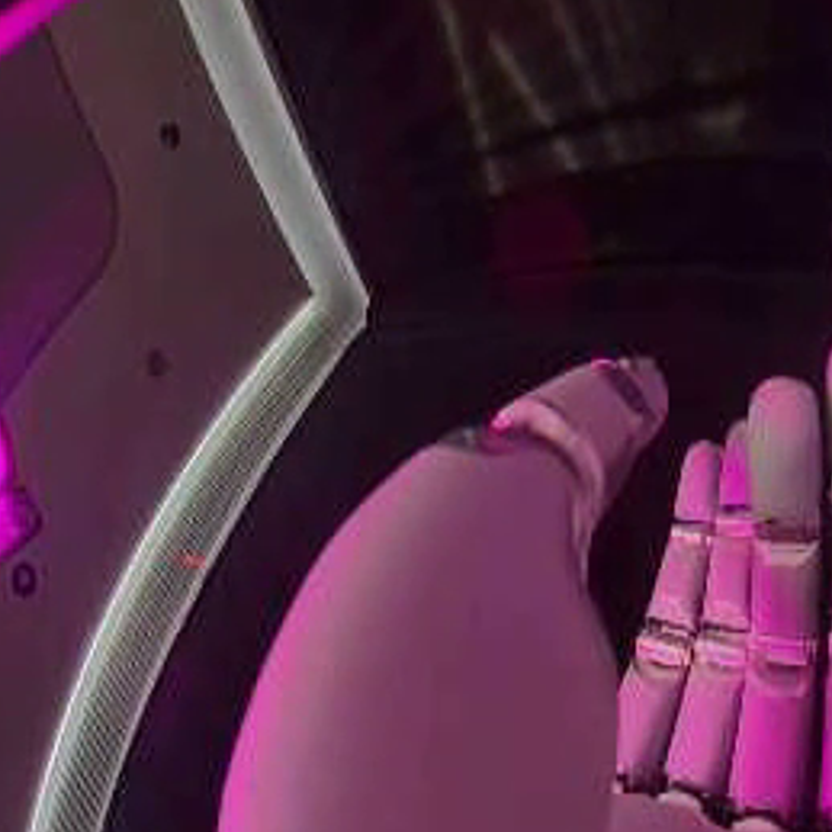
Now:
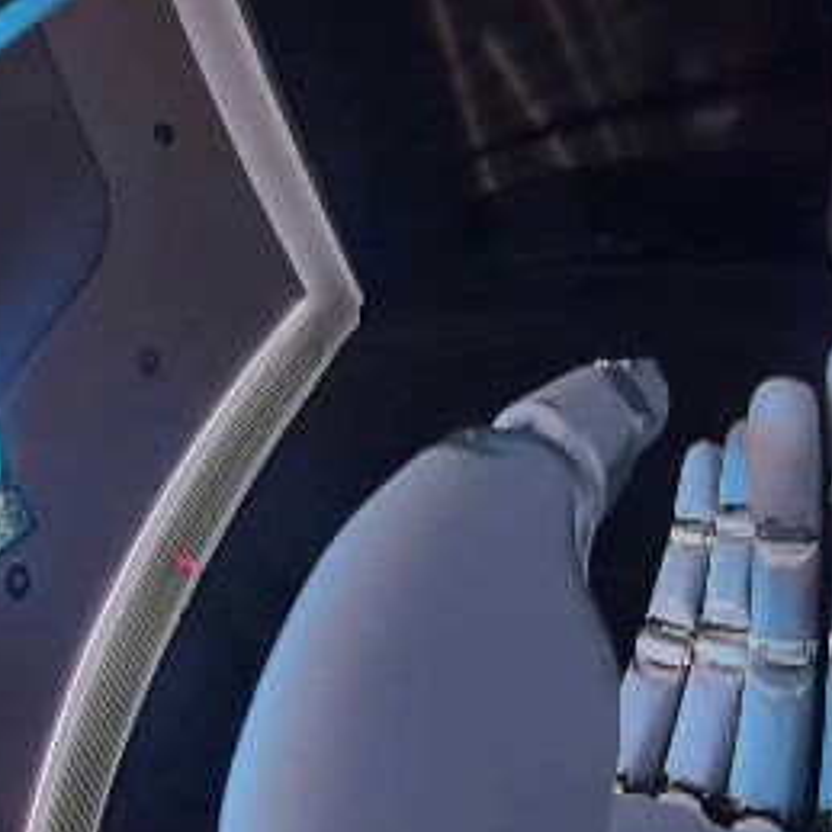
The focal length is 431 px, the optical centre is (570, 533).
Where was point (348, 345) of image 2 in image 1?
[353, 345]
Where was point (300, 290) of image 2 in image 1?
[306, 291]
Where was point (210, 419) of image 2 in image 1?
[215, 418]
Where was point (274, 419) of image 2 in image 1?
[279, 419]
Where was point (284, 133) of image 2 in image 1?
[289, 134]
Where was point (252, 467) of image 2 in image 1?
[256, 467]
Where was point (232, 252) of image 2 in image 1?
[238, 252]
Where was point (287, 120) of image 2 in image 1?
[293, 121]
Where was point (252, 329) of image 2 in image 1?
[257, 329]
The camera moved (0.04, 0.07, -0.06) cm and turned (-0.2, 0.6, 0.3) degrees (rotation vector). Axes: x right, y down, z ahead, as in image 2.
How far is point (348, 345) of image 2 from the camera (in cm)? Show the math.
Match in image 1: (353, 345)
Lens distortion: too large to triangulate
Depth by eye ≈ 139.9 cm
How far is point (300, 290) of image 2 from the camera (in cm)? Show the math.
Match in image 1: (306, 291)
Lens distortion: too large to triangulate
Depth by eye ≈ 124.8 cm
